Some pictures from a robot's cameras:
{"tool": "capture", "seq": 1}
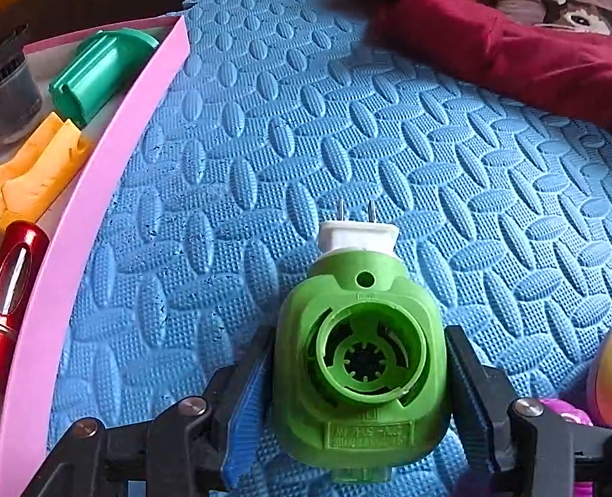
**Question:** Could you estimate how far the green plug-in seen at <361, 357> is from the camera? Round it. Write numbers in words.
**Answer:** Ten centimetres

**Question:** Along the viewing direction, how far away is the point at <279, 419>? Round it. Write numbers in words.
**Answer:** Nine centimetres

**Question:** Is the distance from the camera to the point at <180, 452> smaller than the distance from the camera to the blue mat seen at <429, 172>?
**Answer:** Yes

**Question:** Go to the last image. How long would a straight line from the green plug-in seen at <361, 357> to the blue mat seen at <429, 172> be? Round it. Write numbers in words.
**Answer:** Eleven centimetres

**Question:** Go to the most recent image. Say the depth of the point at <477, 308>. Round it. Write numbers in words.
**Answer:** Fourteen centimetres

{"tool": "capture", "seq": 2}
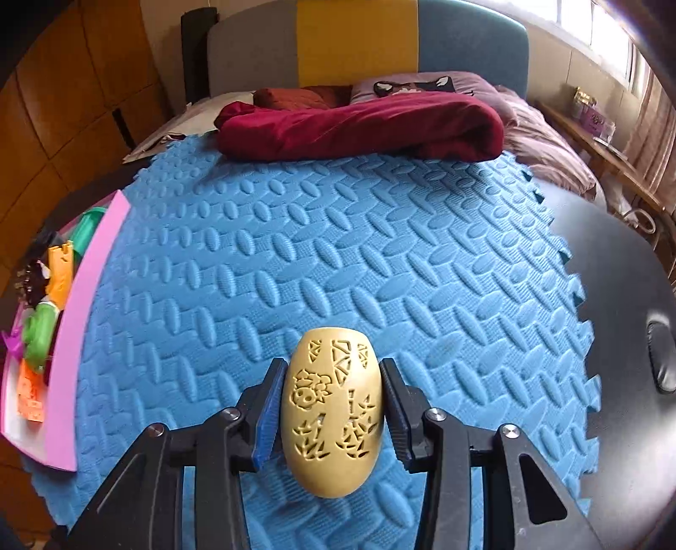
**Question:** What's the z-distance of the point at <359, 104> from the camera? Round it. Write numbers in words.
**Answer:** Twenty-three centimetres

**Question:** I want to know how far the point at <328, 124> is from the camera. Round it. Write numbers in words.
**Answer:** Twenty-two centimetres

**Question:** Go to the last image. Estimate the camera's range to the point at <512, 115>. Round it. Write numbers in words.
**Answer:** Thirty centimetres

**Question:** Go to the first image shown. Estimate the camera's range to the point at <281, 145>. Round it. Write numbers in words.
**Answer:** Eighteen centimetres

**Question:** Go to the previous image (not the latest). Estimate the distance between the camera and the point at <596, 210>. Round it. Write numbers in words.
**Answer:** Seventeen centimetres

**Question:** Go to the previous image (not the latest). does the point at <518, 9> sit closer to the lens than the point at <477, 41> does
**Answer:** No

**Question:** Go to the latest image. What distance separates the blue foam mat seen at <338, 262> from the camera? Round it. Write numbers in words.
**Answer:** Seventeen centimetres

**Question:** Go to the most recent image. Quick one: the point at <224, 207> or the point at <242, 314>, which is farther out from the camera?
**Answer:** The point at <224, 207>

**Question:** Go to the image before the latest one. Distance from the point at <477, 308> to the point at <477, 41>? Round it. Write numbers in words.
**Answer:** Eighteen centimetres

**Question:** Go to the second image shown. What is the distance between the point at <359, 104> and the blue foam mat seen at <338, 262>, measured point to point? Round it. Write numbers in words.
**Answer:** Twenty centimetres

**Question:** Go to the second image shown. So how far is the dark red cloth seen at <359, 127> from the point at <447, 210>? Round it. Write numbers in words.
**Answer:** Eleven centimetres

